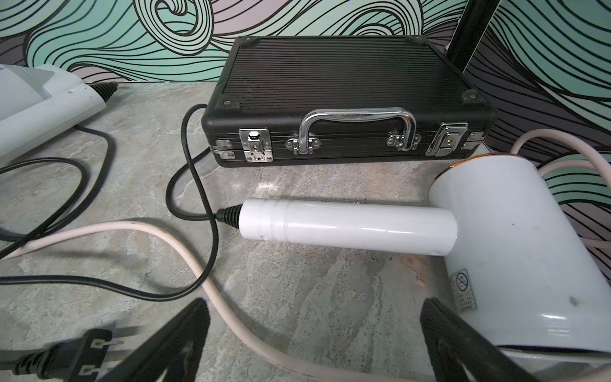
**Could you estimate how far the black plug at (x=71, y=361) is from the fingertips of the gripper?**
16.2 cm

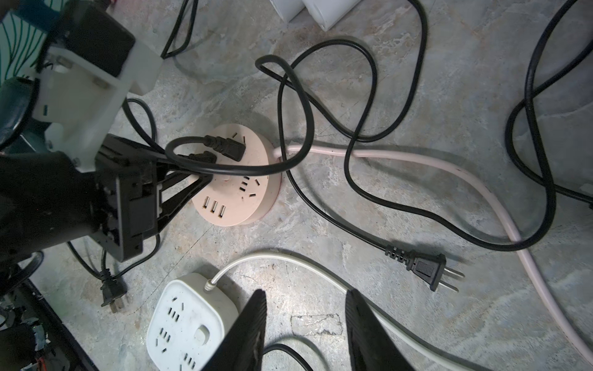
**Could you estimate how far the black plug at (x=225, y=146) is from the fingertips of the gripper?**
16.7 cm

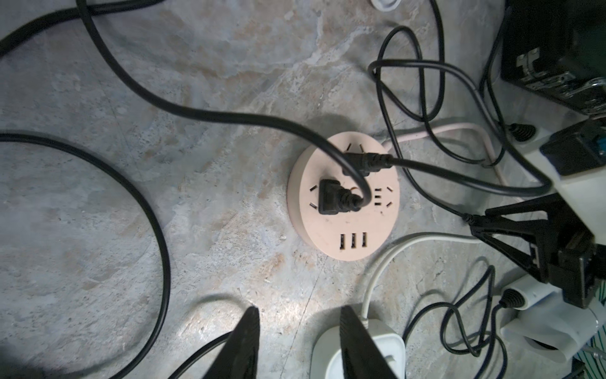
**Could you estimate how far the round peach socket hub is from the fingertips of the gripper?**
10.6 cm

